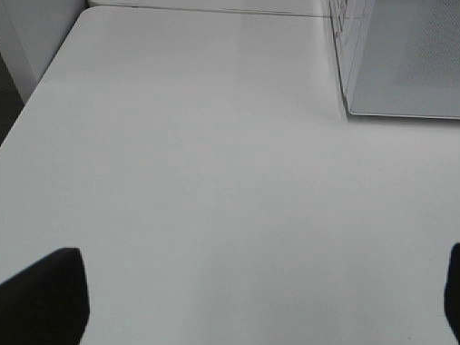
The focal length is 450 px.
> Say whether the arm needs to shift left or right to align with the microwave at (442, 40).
Right.
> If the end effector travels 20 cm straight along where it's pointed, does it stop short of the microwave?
Yes.
